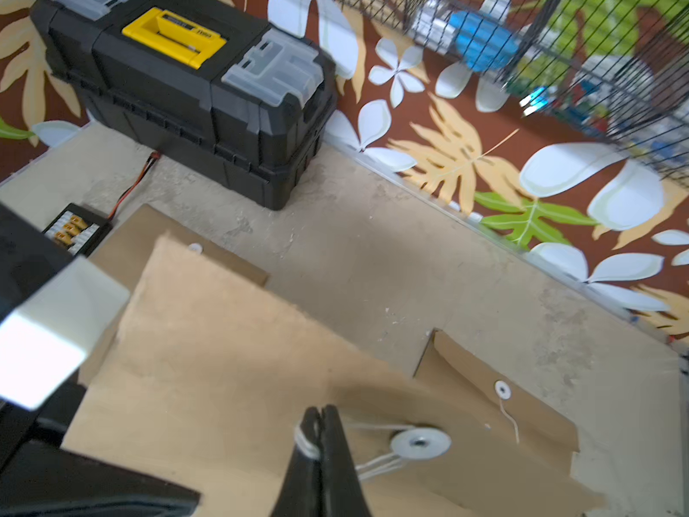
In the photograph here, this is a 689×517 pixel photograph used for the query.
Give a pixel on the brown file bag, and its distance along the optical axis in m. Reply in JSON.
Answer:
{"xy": [219, 358], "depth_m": 0.091}

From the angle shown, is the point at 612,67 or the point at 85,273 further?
the point at 612,67

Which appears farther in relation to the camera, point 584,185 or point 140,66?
point 584,185

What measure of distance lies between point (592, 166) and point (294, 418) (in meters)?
0.545

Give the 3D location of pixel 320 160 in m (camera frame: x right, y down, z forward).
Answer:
(-0.050, -0.182, 0.574)

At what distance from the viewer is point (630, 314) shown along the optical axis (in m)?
0.600

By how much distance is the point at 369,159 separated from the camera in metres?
0.617

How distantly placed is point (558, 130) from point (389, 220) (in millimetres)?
267

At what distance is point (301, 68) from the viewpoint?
0.393 meters

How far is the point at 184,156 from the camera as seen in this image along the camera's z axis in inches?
18.18

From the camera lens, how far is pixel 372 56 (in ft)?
1.582

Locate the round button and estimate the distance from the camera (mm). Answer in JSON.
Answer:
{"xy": [421, 442], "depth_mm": 126}

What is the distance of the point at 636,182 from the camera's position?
0.450m

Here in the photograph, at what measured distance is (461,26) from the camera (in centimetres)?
29.6

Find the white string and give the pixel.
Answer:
(390, 466)

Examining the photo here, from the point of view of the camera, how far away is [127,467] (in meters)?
0.116

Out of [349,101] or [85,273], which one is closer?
[85,273]

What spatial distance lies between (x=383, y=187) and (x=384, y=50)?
21.1cm

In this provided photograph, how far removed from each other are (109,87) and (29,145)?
236 mm

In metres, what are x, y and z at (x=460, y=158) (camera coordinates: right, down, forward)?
(0.205, -0.167, 0.543)
